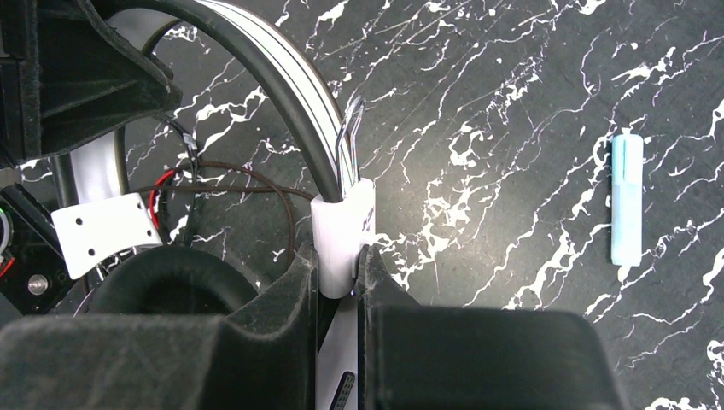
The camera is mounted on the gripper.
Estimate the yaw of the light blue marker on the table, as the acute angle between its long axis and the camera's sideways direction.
88°.
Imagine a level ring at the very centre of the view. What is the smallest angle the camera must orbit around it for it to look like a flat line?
84°.
